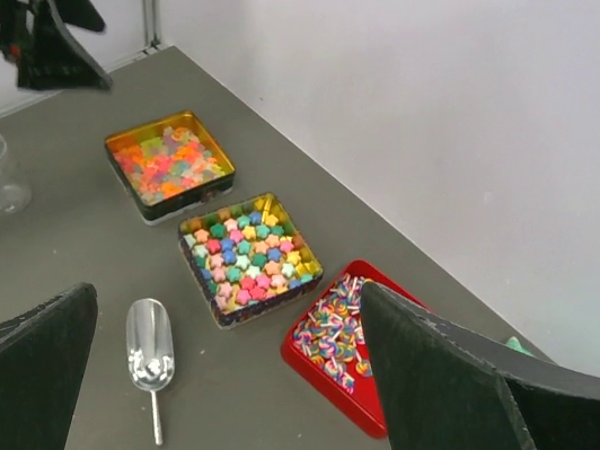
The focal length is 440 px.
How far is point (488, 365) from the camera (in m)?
0.081
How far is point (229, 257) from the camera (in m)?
0.692
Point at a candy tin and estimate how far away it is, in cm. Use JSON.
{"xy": [250, 258], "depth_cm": 69.6}
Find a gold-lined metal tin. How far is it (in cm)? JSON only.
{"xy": [155, 212], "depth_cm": 70.8}
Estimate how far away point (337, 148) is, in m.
0.788
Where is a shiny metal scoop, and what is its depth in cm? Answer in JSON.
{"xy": [150, 345], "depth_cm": 57.1}
